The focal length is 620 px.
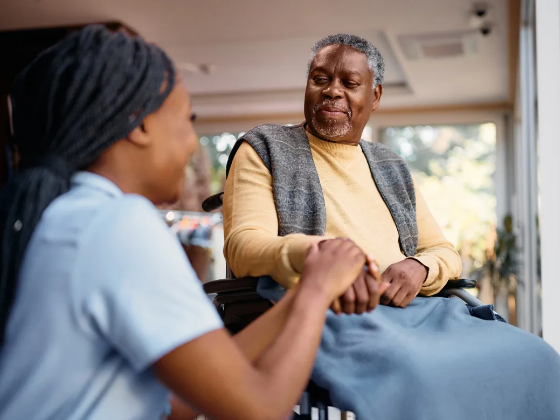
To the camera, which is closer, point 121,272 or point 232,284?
point 121,272

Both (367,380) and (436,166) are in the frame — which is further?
(436,166)

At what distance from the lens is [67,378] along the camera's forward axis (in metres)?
0.70

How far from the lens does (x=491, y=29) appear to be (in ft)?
17.4

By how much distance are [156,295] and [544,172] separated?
202 cm

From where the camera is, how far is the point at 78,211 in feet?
2.36

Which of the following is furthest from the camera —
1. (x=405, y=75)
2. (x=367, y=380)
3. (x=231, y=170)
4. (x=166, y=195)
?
(x=405, y=75)

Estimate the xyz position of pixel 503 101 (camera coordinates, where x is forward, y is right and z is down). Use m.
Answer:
(7.89, 2.86, -1.39)

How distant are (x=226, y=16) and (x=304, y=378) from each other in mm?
4750

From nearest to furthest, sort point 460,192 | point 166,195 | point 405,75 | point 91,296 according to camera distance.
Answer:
1. point 91,296
2. point 166,195
3. point 405,75
4. point 460,192

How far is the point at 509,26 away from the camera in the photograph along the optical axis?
523 centimetres

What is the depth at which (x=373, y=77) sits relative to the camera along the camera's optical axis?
1773 millimetres

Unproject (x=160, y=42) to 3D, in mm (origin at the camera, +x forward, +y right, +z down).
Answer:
(5860, -1123, -1581)

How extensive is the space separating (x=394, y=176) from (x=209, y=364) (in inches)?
45.7

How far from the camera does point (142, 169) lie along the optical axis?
31.8 inches

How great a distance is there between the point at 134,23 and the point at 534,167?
3458 millimetres

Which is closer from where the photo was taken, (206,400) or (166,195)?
(206,400)

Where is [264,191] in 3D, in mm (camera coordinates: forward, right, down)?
(1502, -37, -46)

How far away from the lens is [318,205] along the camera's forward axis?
152cm

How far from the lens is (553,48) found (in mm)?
2358

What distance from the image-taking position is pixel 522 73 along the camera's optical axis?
4777 millimetres

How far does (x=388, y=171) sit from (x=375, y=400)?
2.73 ft

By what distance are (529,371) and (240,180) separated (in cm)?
77
